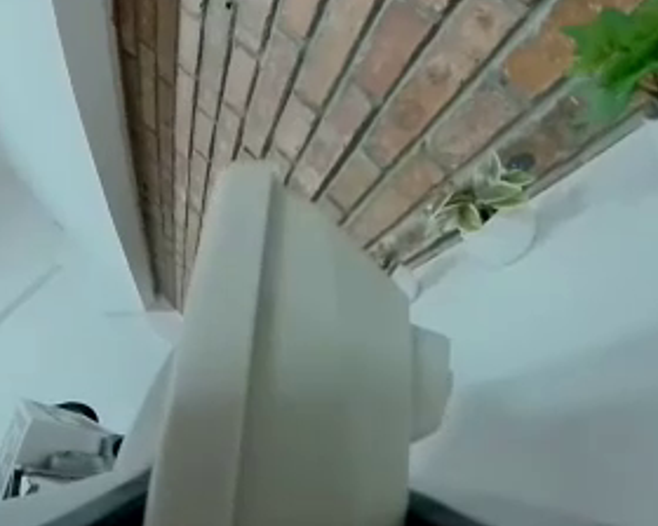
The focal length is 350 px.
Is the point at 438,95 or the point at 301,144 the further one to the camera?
the point at 301,144

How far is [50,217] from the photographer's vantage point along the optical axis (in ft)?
6.677

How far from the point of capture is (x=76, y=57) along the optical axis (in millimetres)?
485

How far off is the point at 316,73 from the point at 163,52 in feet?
1.077

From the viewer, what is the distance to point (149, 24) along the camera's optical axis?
1.669 ft

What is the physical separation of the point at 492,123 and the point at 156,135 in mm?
715

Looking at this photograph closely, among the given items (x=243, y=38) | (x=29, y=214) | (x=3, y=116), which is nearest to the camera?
(x=243, y=38)

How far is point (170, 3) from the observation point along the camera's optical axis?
45.4 centimetres

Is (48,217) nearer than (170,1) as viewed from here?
No

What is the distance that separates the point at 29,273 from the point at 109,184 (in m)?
1.752

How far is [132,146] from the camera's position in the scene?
0.865 metres

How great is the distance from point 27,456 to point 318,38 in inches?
18.80

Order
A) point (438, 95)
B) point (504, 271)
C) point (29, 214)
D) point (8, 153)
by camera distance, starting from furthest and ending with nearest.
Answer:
point (29, 214) > point (8, 153) > point (438, 95) > point (504, 271)

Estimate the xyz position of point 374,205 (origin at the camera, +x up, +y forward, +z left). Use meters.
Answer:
(0.082, 0.513, -0.066)

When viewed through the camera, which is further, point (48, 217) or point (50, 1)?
point (48, 217)

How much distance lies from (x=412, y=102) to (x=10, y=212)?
2.819m

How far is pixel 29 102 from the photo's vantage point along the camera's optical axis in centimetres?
73.9

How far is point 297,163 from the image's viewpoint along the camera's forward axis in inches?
21.72

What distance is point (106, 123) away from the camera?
675 millimetres

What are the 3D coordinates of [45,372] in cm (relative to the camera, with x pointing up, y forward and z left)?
(-66.9, 171.2, 175.4)

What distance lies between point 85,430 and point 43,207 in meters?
2.674

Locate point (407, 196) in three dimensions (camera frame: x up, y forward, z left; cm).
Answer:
(8.7, 46.6, -10.3)

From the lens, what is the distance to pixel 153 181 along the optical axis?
0.947 m
